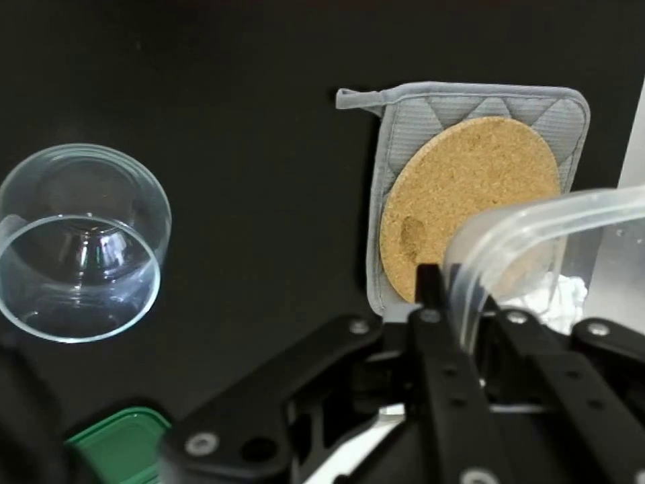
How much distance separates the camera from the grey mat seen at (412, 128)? The depth is 37.3 cm.
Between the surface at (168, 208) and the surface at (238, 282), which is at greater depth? the surface at (238, 282)
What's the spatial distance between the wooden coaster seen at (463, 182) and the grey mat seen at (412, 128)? About 6.6 cm, straight-line.
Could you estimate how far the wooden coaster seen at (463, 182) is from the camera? I'd estimate 40.0 cm.
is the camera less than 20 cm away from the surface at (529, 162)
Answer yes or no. No.
